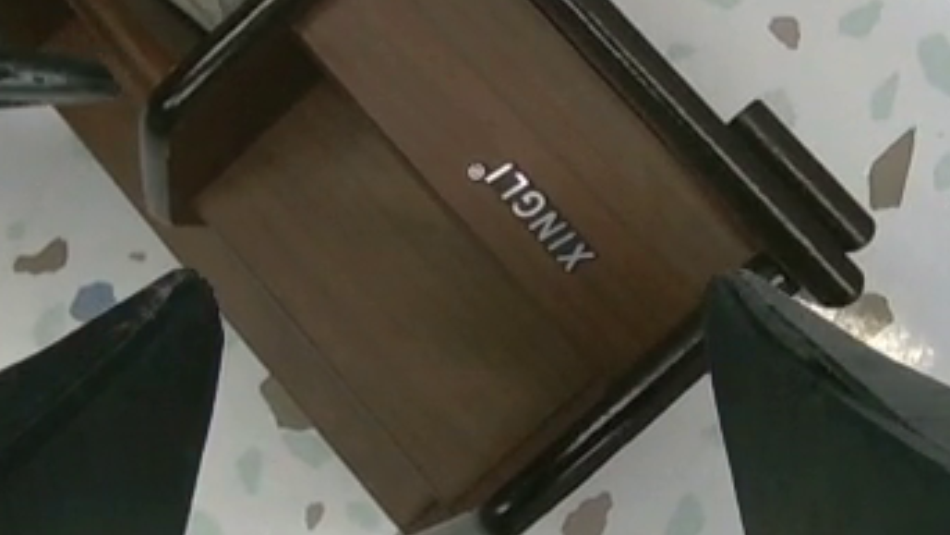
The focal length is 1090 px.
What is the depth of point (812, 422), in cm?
10.3
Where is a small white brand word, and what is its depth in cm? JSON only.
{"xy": [530, 203], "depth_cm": 20.6}
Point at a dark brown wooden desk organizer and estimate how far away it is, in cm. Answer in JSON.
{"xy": [300, 148], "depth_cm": 25.6}
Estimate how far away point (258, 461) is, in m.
0.337
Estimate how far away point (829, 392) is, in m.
0.099
